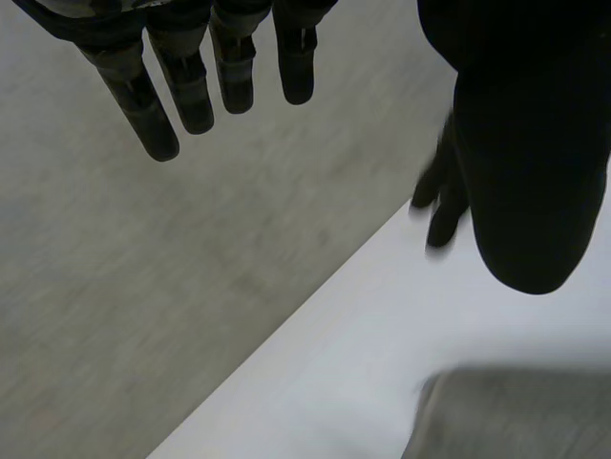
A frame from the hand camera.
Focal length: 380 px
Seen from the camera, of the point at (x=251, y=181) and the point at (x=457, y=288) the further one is the point at (x=251, y=181).
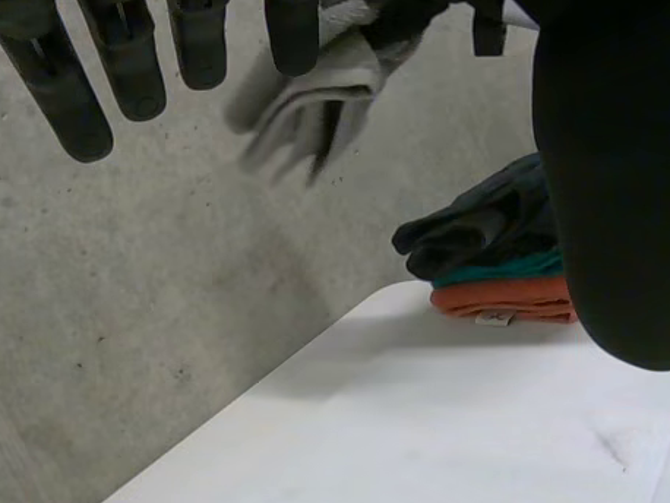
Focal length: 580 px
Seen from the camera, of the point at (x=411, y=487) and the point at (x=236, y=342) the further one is the point at (x=236, y=342).
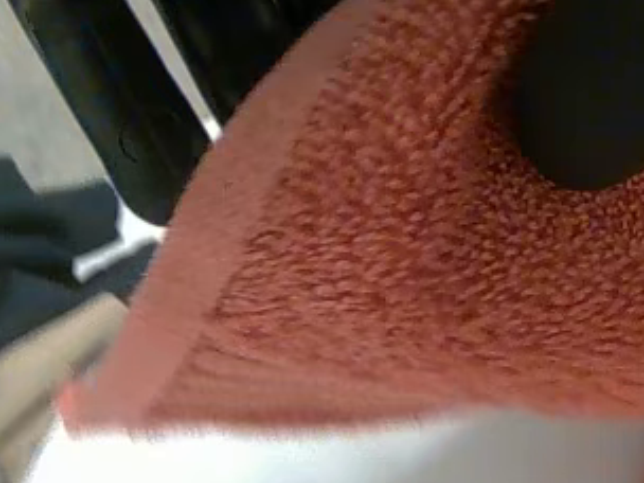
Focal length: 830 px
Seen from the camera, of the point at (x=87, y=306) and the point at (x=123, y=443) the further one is the point at (x=87, y=306).
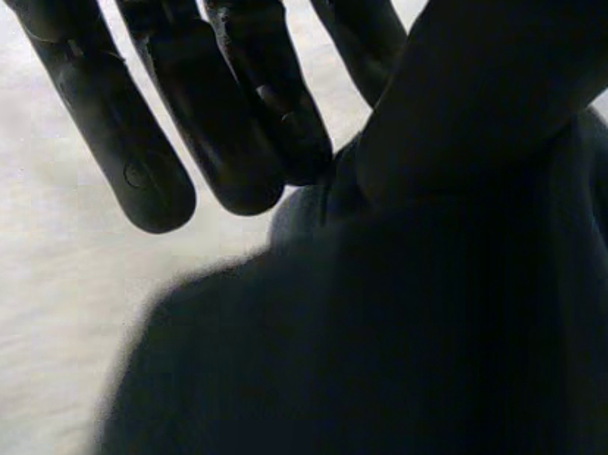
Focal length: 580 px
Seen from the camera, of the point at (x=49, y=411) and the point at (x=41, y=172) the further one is the point at (x=41, y=172).
